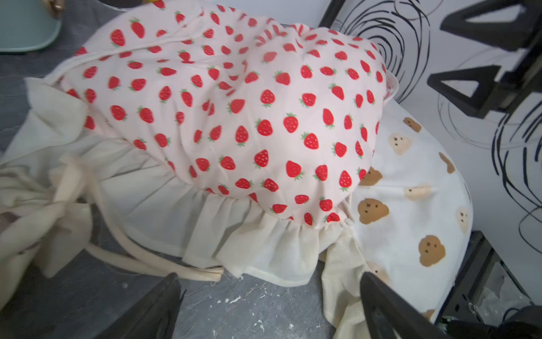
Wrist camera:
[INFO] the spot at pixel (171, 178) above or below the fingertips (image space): Above.
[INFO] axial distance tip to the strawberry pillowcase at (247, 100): 15.1 cm.
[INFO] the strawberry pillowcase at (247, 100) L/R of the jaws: Left.
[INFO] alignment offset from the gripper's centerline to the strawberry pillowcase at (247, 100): 2.3 cm left; 6.0 cm up.
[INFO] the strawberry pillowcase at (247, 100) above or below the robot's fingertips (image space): Above.
